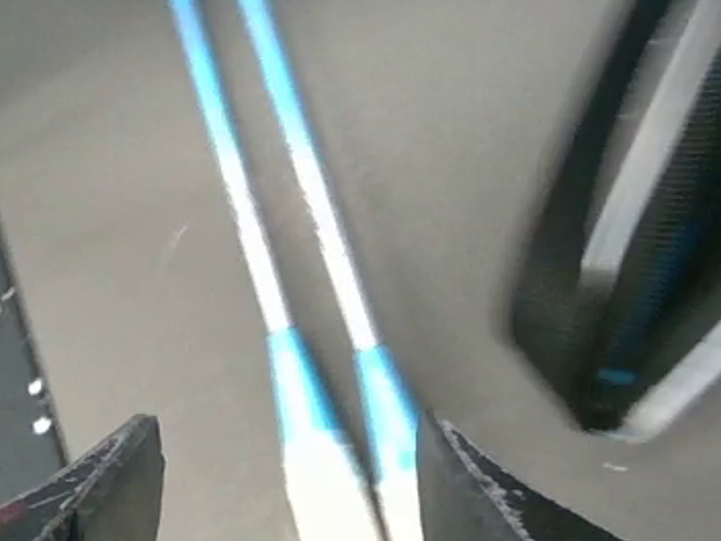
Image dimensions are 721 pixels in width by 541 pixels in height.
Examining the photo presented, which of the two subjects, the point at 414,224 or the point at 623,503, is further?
the point at 414,224

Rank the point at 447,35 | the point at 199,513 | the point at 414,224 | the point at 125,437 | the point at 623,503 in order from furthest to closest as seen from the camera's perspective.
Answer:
the point at 447,35
the point at 414,224
the point at 199,513
the point at 623,503
the point at 125,437

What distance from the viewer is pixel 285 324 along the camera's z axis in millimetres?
312

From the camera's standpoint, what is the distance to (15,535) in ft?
0.285

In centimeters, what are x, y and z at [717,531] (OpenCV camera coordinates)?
(12.0, 8.8, 27.1)

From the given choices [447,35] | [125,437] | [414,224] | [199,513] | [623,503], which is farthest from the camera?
[447,35]

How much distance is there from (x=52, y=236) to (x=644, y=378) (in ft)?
0.818

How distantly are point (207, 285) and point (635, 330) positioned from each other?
17.5 cm

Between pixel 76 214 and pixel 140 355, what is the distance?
73 mm

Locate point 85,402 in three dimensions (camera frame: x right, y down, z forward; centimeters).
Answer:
(-11.3, 5.4, 31.8)

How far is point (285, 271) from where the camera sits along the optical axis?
0.323 meters

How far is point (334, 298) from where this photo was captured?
0.316 meters

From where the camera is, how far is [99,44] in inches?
14.61

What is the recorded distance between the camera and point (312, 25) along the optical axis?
356 millimetres

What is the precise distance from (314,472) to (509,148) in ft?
0.484

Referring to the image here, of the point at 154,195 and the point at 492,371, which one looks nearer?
the point at 492,371

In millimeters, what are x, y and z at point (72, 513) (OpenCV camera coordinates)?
(-35, 29, 94)

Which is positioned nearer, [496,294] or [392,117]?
[496,294]

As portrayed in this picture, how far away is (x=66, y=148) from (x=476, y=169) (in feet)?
0.594

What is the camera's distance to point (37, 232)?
0.346 m

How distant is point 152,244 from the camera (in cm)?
33.5

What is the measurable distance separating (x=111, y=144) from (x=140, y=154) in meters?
0.016

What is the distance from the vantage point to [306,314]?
12.44 inches
